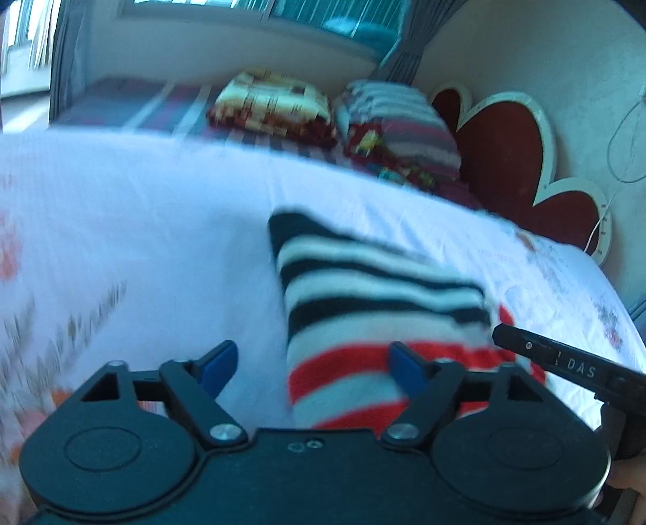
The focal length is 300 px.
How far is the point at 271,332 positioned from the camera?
7.89 inches

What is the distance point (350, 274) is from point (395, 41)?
1861 millimetres

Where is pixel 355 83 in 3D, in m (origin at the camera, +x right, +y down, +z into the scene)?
(0.221, -1.049, 1.412)

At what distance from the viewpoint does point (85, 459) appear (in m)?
0.04

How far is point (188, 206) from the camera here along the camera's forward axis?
25.8 cm

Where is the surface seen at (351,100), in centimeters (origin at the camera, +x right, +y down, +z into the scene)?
(18.4, -87.6, 133.9)

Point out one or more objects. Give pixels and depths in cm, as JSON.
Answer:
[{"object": "sweater", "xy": [384, 306], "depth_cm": 18.5}, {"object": "white bed cover", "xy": [141, 225], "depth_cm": 22.3}, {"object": "red headboard", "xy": [504, 161], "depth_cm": 116.1}]

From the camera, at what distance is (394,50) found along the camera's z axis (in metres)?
1.35

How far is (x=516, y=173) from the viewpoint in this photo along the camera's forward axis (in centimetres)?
110.3

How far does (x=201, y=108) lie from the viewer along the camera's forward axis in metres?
1.09

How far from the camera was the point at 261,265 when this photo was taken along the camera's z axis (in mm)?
239

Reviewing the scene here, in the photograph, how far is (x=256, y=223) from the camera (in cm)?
27.3

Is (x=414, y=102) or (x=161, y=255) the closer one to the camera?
(x=161, y=255)

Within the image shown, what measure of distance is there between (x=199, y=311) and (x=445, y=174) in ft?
4.28

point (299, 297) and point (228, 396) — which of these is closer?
point (228, 396)

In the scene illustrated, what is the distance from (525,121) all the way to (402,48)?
0.83 m

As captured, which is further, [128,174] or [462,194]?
[462,194]

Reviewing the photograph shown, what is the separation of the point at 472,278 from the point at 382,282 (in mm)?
204
